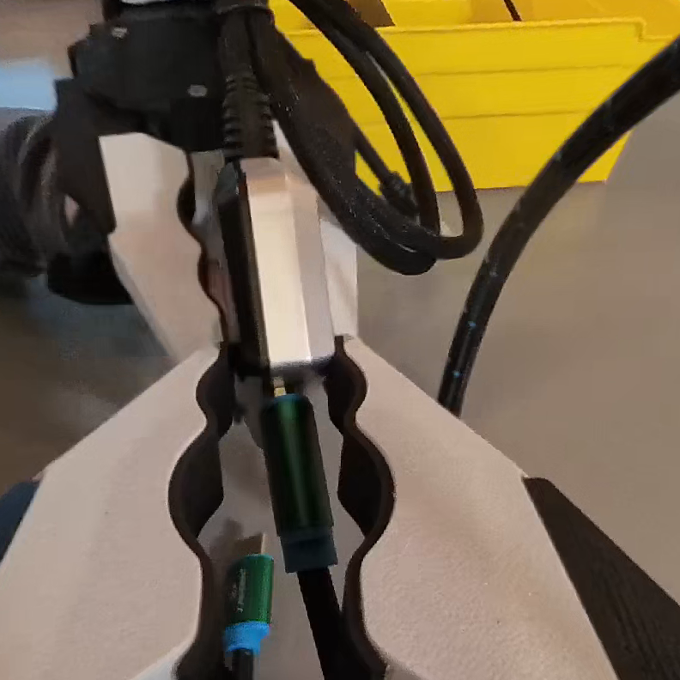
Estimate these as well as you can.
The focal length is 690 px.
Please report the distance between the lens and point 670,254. 415 mm
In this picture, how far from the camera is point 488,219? 429 mm
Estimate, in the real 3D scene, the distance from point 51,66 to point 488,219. 375 mm
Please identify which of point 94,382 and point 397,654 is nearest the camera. point 397,654
